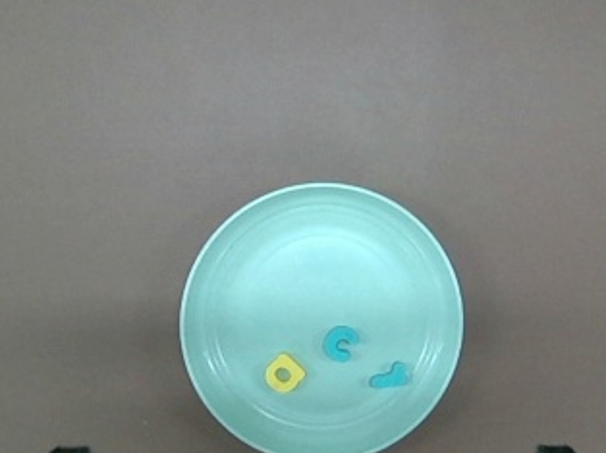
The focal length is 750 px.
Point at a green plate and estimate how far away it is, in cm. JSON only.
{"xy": [325, 276], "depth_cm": 54.5}
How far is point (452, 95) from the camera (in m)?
0.556
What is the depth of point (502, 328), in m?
0.559
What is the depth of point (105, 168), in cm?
53.8
